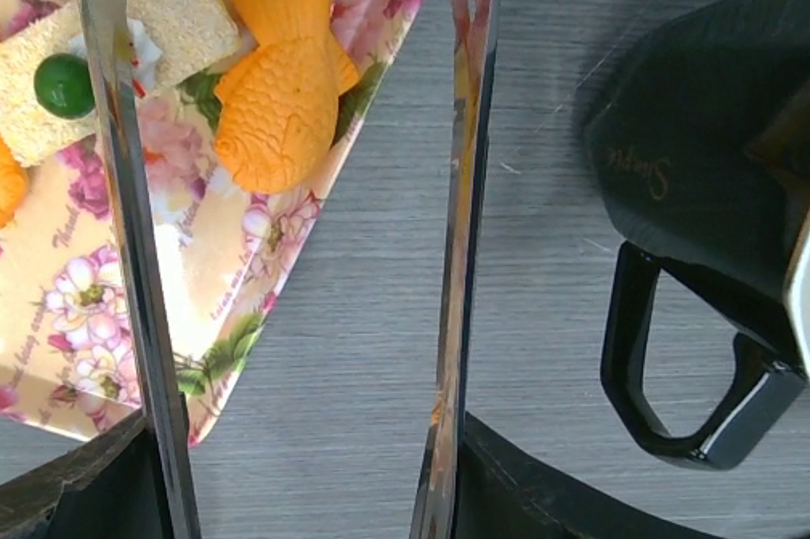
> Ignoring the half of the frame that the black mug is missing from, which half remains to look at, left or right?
right
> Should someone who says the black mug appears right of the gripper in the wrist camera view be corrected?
no
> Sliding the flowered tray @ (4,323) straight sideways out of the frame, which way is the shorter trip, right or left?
left
